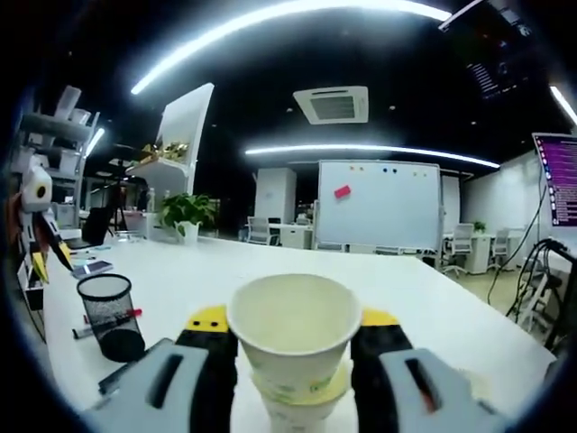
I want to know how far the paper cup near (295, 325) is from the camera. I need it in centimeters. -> The depth of the paper cup near (295, 325) is 12 centimeters.
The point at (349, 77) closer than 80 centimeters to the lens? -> no
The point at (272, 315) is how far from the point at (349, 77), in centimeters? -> Measured point to point, the point at (349, 77) and the point at (272, 315) are 259 centimeters apart.
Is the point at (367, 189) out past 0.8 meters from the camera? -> yes
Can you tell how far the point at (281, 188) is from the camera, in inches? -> The z-distance from the camera to the point at (281, 188) is 238 inches.
